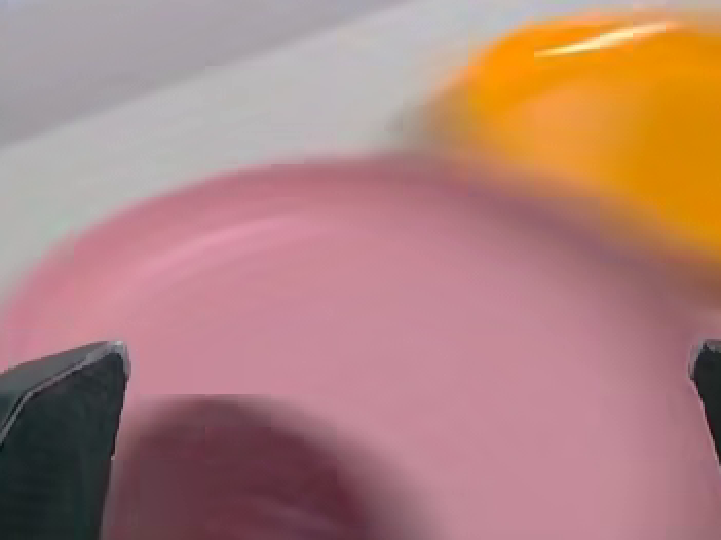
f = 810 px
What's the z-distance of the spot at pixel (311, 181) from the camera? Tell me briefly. 10.8 inches.
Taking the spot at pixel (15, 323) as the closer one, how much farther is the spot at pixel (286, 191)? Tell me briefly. 2.1 inches, approximately.
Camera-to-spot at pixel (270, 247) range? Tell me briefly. It's about 10.3 inches away.
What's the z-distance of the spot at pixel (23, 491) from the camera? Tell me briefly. The spot at pixel (23, 491) sits about 2.8 inches away.
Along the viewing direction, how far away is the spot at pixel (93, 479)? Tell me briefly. It's 3.5 inches away.
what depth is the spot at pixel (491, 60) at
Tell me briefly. About 14.1 inches from the camera.
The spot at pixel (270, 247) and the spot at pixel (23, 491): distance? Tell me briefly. Close to 7.6 inches.
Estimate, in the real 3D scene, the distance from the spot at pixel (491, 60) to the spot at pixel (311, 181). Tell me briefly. 5.0 inches
